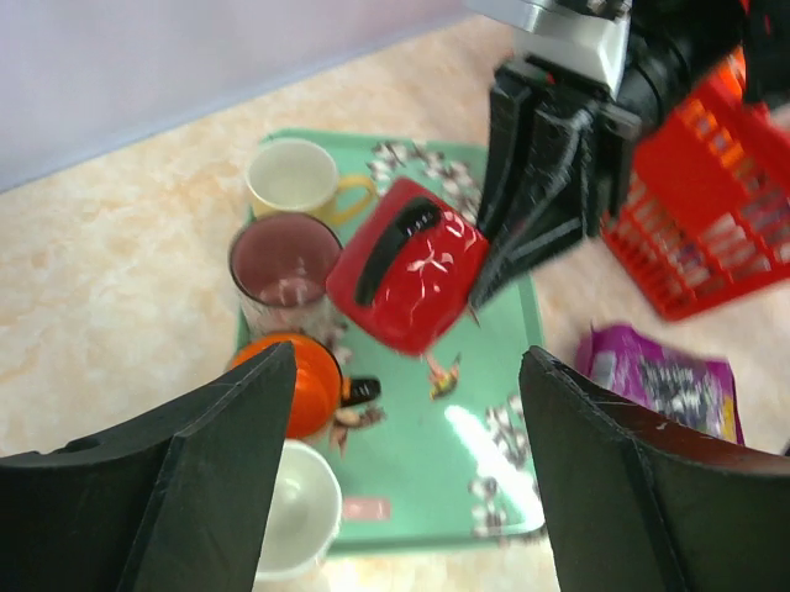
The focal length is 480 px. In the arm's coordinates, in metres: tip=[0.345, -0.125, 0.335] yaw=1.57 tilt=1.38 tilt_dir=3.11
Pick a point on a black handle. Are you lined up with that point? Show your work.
Black handle: pixel (421, 215)
Where the gripper would land, going straight down: (348, 490)
Gap right in the picture ≈ 0.017 m
Gap up in the picture ≈ 0.103 m
Picture right, in the arm's axes = (cos(yaw), sin(yaw)) = (cos(1.57), sin(1.57)) = (0.001, 1.000)
Picture up, in the arm's axes = (-sin(yaw), cos(yaw)) = (-1.000, 0.001)
Move = gap right × picture right + gap up × picture up = 0.017 × (0.001, 1.000) + 0.103 × (-1.000, 0.001) = (-0.103, 0.017) m
New position = tip + move = (0.345, -0.125) + (-0.103, 0.017) = (0.242, -0.108) m
Distance to move = √((-0.103)² + 0.017²) = 0.104 m
Lined up (within 0.02 m)? 0.104 ≥ 0.02, so no
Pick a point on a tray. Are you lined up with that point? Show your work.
Tray: pixel (446, 461)
Where the gripper would land, going straight down: (348, 490)
Gap right in the picture ≈ 0.089 m
Gap up in the picture ≈ 0.027 m
Picture right, in the arm's axes = (cos(yaw), sin(yaw)) = (cos(1.57), sin(1.57)) = (0.001, 1.000)
Picture up, in the arm's axes = (-sin(yaw), cos(yaw)) = (-1.000, 0.001)
Move = gap right × picture right + gap up × picture up = 0.089 × (0.001, 1.000) + 0.027 × (-1.000, 0.001) = (-0.027, 0.089) m
New position = tip + move = (0.345, -0.125) + (-0.027, 0.089) = (0.318, -0.036) m
Distance to move = √((-0.027)² + 0.089²) = 0.093 m
Lined up (within 0.02 m)? 0.093 ≥ 0.02, so no
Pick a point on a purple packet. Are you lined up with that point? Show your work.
Purple packet: pixel (689, 389)
Where the gripper would land, going straight down: (348, 490)
Gap right in the picture ≈ 0.311 m
Gap up in the picture ≈ 0.089 m
Picture right, in the arm's axes = (cos(yaw), sin(yaw)) = (cos(1.57), sin(1.57)) = (0.001, 1.000)
Picture up, in the arm's axes = (-sin(yaw), cos(yaw)) = (-1.000, 0.001)
Move = gap right × picture right + gap up × picture up = 0.311 × (0.001, 1.000) + 0.089 × (-1.000, 0.001) = (-0.089, 0.311) m
New position = tip + move = (0.345, -0.125) + (-0.089, 0.311) = (0.256, 0.186) m
Distance to move = √((-0.089)² + 0.311²) = 0.323 m
Lined up (within 0.02 m)? 0.323 ≥ 0.02, so no
